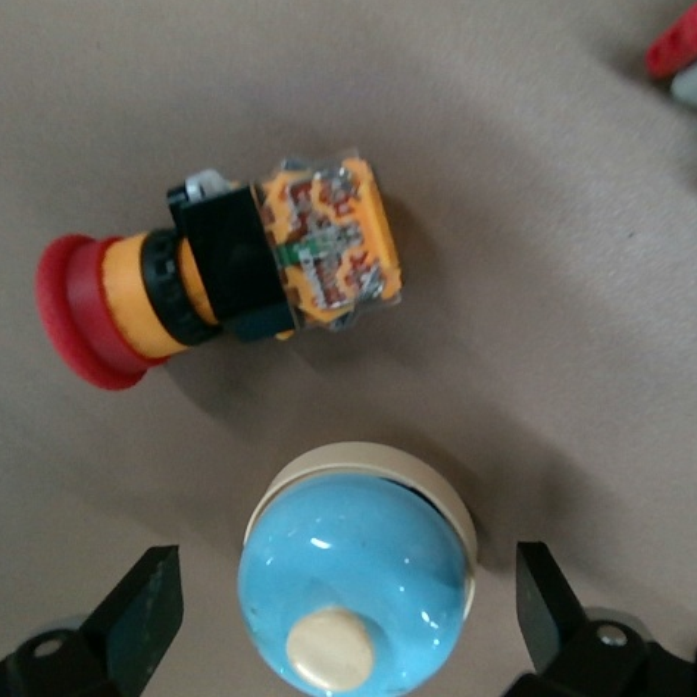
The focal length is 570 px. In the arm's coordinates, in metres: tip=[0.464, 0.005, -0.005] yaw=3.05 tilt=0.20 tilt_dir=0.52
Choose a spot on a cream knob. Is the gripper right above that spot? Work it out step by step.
Cream knob: pixel (331, 649)
Where the gripper would land: (348, 553)
Offset right in the image ≈ 0.005 m, after correcting for the viewing angle (in raw pixels, the point is left of the landing spot)
Offset up in the image ≈ 0.001 m
Image right, in the arm's axes = (cos(yaw), sin(yaw)) = (cos(3.05), sin(3.05)) = (-0.996, 0.091)
Image up, in the arm's axes = (-sin(yaw), cos(yaw)) = (-0.091, -0.996)
Move = offset right · image right + offset up · image up = 0.005 · (-0.996, 0.091) + 0.001 · (-0.091, -0.996) = (-0.005, -0.001) m
New position = tip + move = (0.464, 0.005) + (-0.005, -0.001) = (0.459, 0.004) m
Length of the move = √((-0.005)² + (-0.001)²) = 0.005 m
Lined up (within 0.02 m)? 0.005 < 0.02, so yes
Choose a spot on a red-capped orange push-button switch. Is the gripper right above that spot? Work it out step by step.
Red-capped orange push-button switch: pixel (206, 287)
Where the gripper would land: (348, 553)
Offset right in the image ≈ -0.021 m
Offset up in the image ≈ 0.080 m
Image right, in the arm's axes = (cos(yaw), sin(yaw)) = (cos(3.05), sin(3.05)) = (-0.996, 0.091)
Image up, in the arm's axes = (-sin(yaw), cos(yaw)) = (-0.091, -0.996)
Move = offset right · image right + offset up · image up = -0.021 · (-0.996, 0.091) + 0.080 · (-0.091, -0.996) = (0.014, -0.082) m
New position = tip + move = (0.464, 0.005) + (0.014, -0.082) = (0.478, -0.077) m
Length of the move = √(0.014² + (-0.082)²) = 0.083 m
Lined up (within 0.02 m)? 0.083 ≥ 0.02, so no
